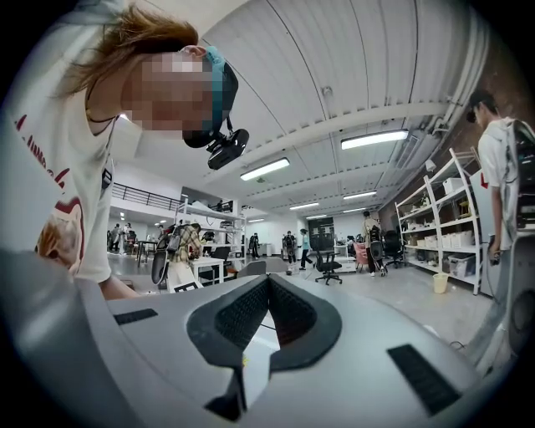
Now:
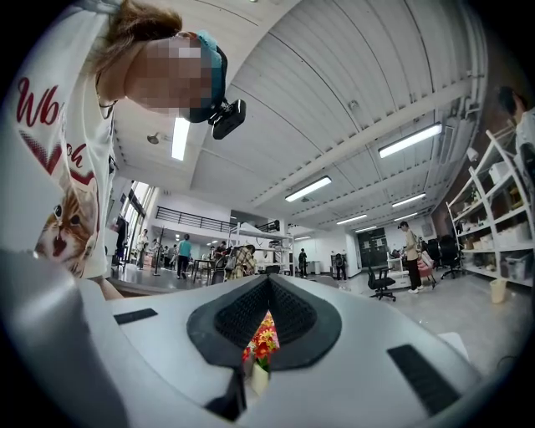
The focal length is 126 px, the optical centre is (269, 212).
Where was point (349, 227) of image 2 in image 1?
[301, 214]
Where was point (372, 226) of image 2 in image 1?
[322, 214]
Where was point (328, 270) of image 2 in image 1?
[278, 252]
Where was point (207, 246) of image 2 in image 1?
[155, 226]
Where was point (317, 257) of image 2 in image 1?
[269, 240]
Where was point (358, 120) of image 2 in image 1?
[327, 108]
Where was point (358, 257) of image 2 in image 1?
[307, 241]
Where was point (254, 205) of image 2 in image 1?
[206, 181]
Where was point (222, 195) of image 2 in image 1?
[172, 167]
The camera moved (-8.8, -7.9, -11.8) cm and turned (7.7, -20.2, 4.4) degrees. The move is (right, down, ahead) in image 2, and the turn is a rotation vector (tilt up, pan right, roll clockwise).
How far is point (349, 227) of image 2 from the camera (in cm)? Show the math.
Match in image 1: (301, 214)
Lens distortion: too large to triangulate
Depth ≈ 492.5 cm
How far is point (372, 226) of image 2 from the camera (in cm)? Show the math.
Match in image 1: (322, 214)
Lens distortion: too large to triangulate
Depth ≈ 455.4 cm
